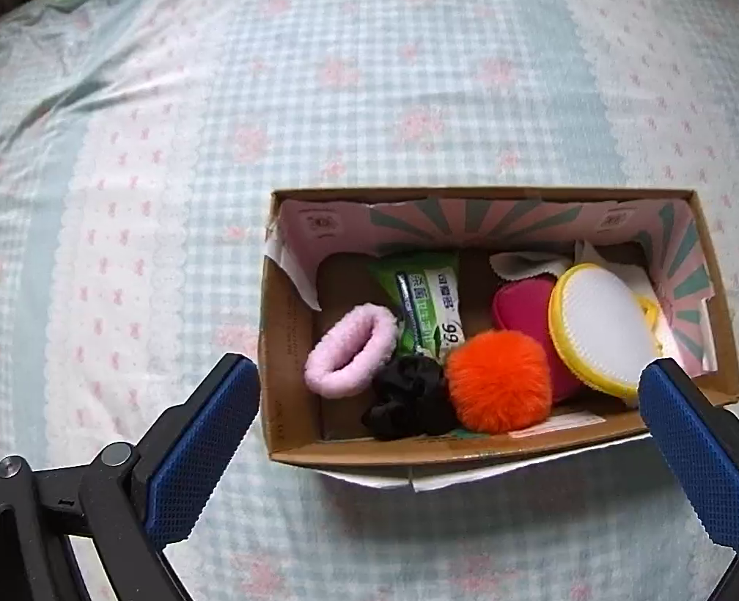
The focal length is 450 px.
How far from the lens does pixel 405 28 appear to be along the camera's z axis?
441mm

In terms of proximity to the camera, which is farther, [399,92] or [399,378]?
[399,92]

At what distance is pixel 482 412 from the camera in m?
0.279

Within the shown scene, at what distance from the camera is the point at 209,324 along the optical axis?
1.251 ft

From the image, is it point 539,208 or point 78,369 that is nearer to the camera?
point 539,208

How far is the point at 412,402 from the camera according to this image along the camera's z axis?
29.5 cm

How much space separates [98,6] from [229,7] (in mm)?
271

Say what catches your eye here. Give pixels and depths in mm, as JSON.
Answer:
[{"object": "bed cover", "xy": [378, 91], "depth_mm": 422}, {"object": "pink scrunchie", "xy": [350, 349], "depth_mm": 318}, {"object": "green wipes packet", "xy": [427, 301], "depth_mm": 325}, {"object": "magenta pouch", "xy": [519, 300], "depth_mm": 322}, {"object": "orange pom-pom", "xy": [499, 381], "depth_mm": 277}, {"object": "black scrunchie", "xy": [405, 395], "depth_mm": 298}]

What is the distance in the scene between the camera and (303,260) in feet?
1.102

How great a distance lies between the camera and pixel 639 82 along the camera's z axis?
1.313 feet

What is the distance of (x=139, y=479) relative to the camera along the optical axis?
0.259 feet

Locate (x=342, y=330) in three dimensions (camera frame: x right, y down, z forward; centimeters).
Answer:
(-2.0, 2.1, 31.7)

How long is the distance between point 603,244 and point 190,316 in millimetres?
372

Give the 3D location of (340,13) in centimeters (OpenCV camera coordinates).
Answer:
(-4.7, -33.2, 45.6)

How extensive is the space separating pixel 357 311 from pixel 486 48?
12.87 inches

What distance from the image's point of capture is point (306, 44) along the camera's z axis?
17.61 inches

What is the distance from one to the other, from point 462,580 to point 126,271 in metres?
0.403

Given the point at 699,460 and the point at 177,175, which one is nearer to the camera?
the point at 699,460
